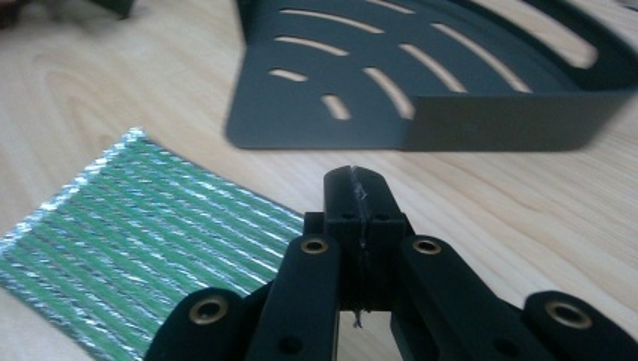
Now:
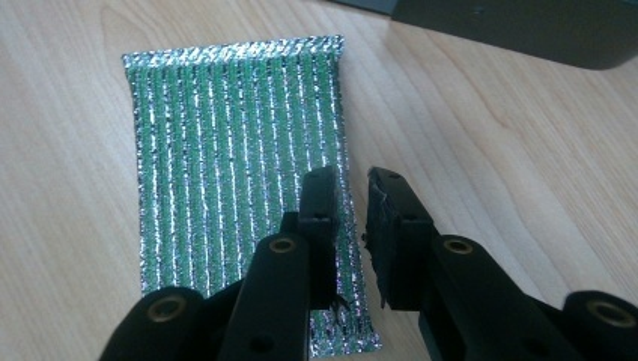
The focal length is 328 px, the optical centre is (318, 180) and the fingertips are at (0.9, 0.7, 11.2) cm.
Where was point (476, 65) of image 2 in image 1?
[485, 169]
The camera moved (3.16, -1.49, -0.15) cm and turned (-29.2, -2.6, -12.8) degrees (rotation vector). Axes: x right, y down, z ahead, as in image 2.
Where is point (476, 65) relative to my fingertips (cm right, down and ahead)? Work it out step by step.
In image 1: (485, 169)
Lens distortion: small
Corrected for the turn = (485, 169) rotated by (29.2, 2.6, 12.8) degrees = (547, 30)
Shift in x = 547 − 476 = 71 px
Pixels from centre = 547 − 318 = 229 px
Depth = (focal length × move right − pixels from centre × move ahead) ÷ shift = (328 × 3.16 − 229 × (-0.15)) ÷ 71 = (1036.48 − (-34.35)) ÷ 71 = 1070.83 ÷ 71 = 15.1 cm
Right of the camera = (x − centre x) × depth ÷ focal length = (476 − 318) × 15.1 ÷ 328 = 7.3 cm
Down from the camera = (y − centre y) × depth ÷ focal length = (65 − 180) × 15.1 ÷ 328 = -5.3 cm
From the fingertips = (right, down, depth) − fingertips = (7.3, -5.3, 15.1) − (0.9, 0.7, 11.2) = (6.4, -6.0, 3.9) cm
Is that point where the fingertips would close? no
